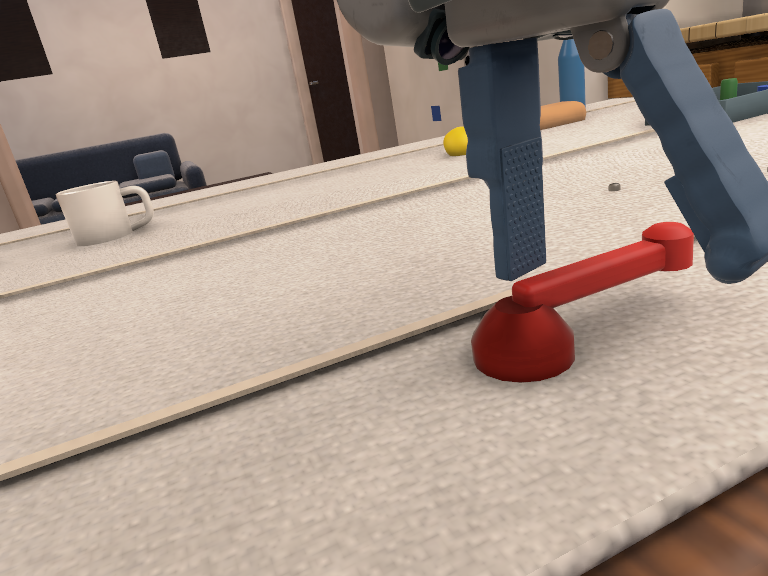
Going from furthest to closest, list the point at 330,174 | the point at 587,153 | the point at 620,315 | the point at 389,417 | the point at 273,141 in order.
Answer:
the point at 273,141
the point at 330,174
the point at 587,153
the point at 620,315
the point at 389,417

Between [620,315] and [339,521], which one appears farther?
[620,315]

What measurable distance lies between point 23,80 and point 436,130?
12.770 feet

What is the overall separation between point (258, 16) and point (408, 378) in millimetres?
5956

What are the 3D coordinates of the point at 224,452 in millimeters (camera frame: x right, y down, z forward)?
(-73, 75, 248)

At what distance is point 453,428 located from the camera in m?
0.24

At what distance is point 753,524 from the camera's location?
0.596 ft

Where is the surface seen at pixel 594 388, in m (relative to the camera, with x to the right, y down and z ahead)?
(0.096, 0.046, 0.247)

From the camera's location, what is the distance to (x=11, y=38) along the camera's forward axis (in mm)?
4675

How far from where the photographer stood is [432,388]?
26.9 cm

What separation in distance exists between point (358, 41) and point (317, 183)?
3.07m

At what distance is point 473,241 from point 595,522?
1.084ft

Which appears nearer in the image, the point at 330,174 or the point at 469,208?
the point at 469,208

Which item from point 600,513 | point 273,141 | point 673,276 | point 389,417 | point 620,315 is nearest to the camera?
point 600,513

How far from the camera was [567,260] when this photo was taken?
0.40 metres

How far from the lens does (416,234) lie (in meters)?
0.54

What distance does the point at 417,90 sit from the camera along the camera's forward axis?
3441 mm

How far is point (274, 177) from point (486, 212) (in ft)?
2.19

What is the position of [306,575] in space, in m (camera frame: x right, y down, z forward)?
(-0.025, 0.094, 0.176)

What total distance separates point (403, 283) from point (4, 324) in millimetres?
365

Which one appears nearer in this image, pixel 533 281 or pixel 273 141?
pixel 533 281

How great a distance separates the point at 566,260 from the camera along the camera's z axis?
0.40 meters

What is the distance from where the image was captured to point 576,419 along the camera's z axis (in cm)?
22.8
